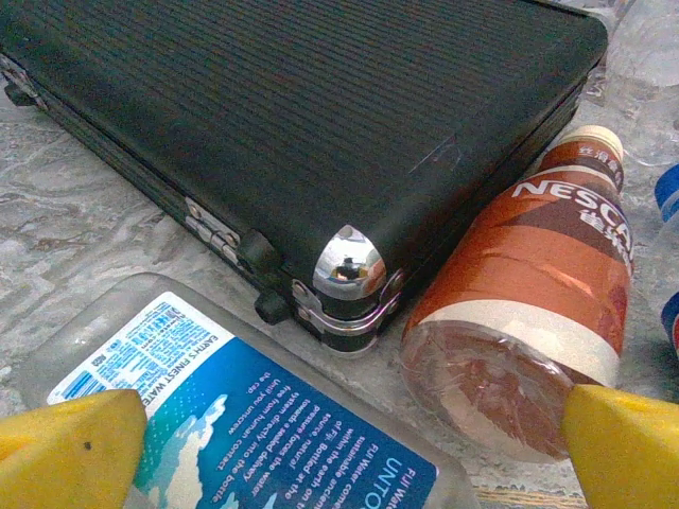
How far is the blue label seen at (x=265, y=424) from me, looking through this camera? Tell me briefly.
Somewhere near 9.6 centimetres.
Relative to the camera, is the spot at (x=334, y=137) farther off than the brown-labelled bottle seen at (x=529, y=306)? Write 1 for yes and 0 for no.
1
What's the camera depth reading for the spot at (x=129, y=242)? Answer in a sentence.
I'd estimate 20.1 centimetres.
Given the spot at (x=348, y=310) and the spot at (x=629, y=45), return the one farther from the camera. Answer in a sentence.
It would be the spot at (x=629, y=45).
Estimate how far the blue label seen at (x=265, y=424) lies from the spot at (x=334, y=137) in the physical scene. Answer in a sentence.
It's about 9.6 centimetres.
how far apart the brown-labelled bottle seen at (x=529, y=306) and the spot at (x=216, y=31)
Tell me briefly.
18.8 centimetres
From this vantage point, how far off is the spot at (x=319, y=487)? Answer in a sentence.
It's roughly 8.7 centimetres from the lens.
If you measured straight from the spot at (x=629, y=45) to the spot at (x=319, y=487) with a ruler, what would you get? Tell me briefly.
Roughly 36.9 centimetres in a straight line.
